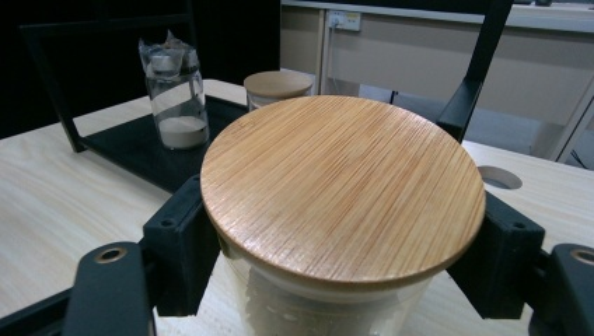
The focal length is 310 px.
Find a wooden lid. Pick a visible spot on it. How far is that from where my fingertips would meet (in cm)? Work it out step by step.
Where the fingertips would meet: pixel (320, 186), depth: about 11.2 cm
Wooden lid: pixel (343, 192), depth: about 5.9 cm
Forward = object depth - fingertip depth = 5.9 - 11.2 = -5.3 cm
Right of the fingertips: about 0.0 cm
Down from the fingertips: about -0.2 cm
Straight-line distance = sqrt(forward^2 + right^2 + down^2) = sqrt((-5.3)^2 + 0.0^2 + (-0.2)^2) = 5.3 cm
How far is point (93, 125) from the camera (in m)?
0.43
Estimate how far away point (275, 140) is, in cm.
7.1
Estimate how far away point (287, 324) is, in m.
0.07
